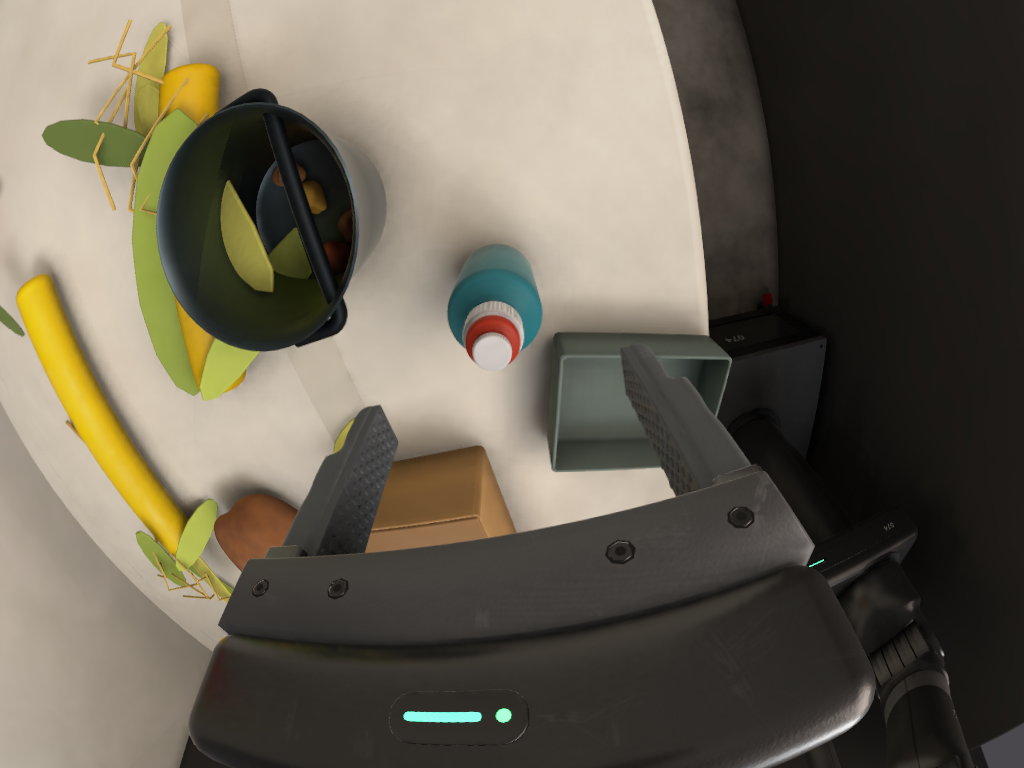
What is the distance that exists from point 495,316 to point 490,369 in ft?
0.08

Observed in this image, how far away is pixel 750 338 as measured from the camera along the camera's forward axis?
90.4cm

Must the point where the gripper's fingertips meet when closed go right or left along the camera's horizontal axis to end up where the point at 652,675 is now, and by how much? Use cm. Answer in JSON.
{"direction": "right", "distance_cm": 2.1}

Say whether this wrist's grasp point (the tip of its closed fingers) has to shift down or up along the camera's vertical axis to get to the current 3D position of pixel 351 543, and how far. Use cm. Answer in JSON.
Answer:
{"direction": "down", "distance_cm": 4.2}

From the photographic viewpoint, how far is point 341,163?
0.16 meters

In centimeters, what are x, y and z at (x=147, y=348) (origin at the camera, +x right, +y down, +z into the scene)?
(-39.7, -3.9, 31.6)

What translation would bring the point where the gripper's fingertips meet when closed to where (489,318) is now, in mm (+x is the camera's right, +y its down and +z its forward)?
(-6, -35, 30)

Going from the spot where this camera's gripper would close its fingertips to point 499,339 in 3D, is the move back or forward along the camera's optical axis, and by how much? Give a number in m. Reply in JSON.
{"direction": "forward", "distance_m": 0.023}

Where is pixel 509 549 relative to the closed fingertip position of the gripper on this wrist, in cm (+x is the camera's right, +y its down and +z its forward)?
(0.3, 2.2, -9.0)

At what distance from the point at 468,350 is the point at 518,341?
2.4 centimetres

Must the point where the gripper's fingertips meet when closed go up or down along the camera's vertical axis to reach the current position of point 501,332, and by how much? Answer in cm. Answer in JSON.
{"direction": "up", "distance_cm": 2.9}

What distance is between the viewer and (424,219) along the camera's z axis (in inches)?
10.91

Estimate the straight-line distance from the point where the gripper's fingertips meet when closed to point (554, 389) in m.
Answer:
0.17

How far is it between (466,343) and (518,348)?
2.4 cm

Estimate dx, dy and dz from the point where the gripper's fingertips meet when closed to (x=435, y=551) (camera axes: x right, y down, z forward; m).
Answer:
(-0.010, 0.025, -0.087)

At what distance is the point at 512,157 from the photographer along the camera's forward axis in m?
0.26

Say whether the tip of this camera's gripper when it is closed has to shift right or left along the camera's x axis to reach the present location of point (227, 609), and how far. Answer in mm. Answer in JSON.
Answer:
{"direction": "left", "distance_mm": 55}

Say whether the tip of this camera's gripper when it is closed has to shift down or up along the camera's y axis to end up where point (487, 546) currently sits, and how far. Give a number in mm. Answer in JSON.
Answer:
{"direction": "down", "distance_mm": 23}

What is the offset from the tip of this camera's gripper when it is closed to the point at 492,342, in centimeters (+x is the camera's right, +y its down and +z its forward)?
(-0.5, -2.4, 2.4)

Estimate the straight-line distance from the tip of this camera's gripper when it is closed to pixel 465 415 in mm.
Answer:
211
